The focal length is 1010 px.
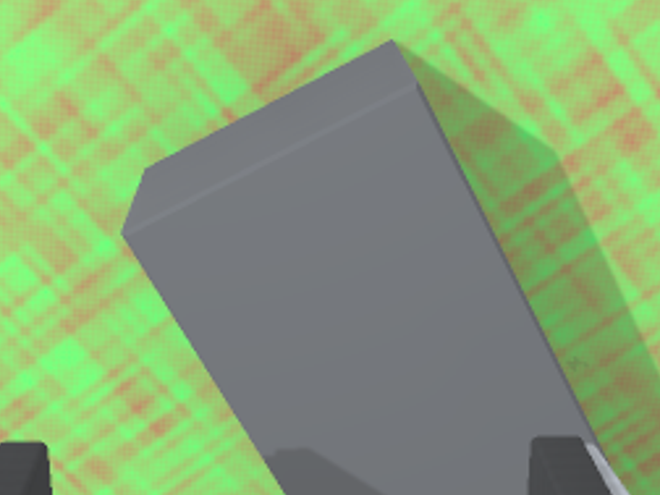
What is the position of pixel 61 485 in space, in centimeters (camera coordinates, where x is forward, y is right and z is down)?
(21.8, -5.8, 5.1)

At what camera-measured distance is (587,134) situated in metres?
0.194

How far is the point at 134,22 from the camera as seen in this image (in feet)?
0.593

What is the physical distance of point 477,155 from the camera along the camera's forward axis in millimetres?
195

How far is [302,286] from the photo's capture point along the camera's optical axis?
165 millimetres

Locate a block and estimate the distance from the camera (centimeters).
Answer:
(370,357), 17.0 centimeters

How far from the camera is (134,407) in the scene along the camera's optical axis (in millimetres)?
212

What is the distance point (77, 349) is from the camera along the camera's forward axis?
206 mm

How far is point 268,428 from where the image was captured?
0.572 ft

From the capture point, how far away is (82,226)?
19.6 centimetres

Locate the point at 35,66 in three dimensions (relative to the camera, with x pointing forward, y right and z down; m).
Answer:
(0.183, -0.055, -0.034)
